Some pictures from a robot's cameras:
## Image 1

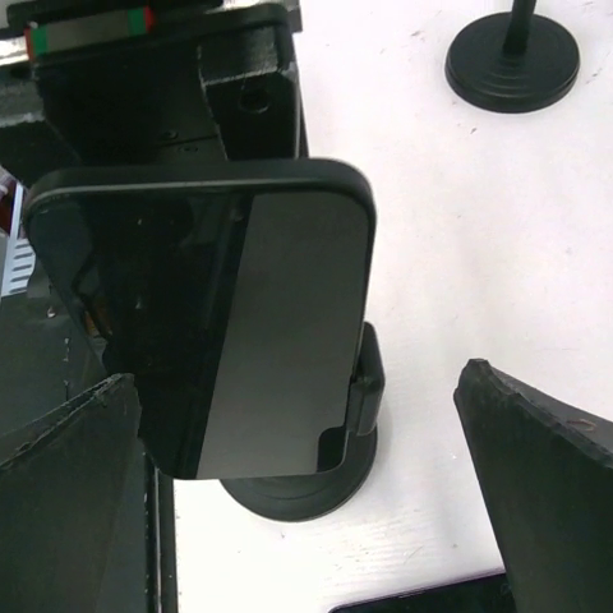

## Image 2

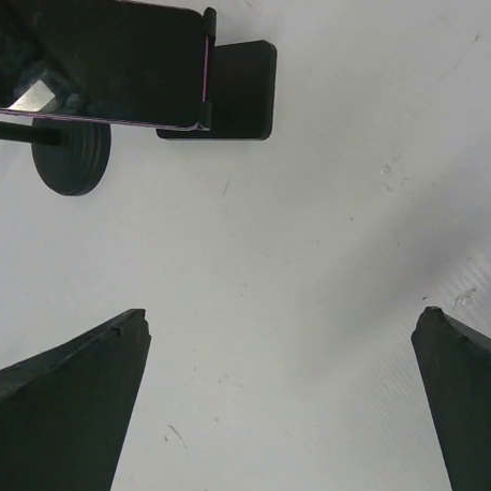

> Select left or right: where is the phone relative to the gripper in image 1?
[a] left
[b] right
a
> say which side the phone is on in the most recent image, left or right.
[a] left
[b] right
a
